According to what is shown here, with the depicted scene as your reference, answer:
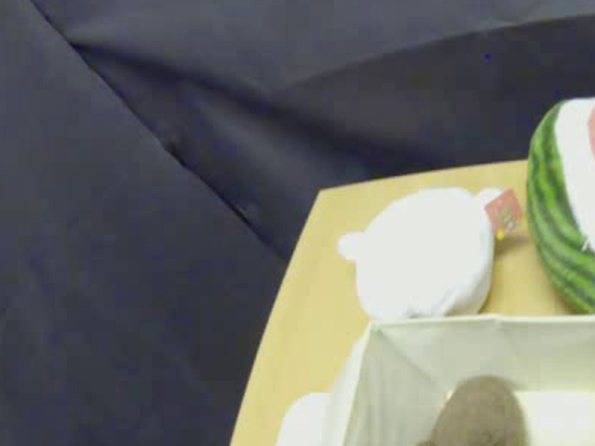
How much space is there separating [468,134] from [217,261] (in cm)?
56.5

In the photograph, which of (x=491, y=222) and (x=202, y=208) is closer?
(x=491, y=222)

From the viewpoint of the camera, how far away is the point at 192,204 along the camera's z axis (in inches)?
38.31

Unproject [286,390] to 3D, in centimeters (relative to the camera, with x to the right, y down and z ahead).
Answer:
(-2.1, 21.7, 53.9)

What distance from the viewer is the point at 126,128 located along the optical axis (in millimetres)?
888

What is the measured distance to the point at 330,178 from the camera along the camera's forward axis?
88.0 cm

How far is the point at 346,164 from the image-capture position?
33.19 inches

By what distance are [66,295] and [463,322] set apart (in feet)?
2.407

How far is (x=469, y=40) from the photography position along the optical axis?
1.964ft

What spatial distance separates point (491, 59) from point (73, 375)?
34.53 inches

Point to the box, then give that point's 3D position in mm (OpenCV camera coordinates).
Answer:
(395, 343), at (70, 100, 340)

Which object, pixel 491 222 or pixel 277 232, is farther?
pixel 277 232

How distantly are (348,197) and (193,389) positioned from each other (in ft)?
1.776

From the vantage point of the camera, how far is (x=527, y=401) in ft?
1.173

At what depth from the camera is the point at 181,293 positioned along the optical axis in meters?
0.945

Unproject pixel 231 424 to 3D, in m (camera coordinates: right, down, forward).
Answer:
(-0.168, 0.474, 0.973)

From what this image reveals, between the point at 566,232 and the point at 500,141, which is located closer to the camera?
the point at 566,232

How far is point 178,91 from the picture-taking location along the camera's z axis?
2.786ft
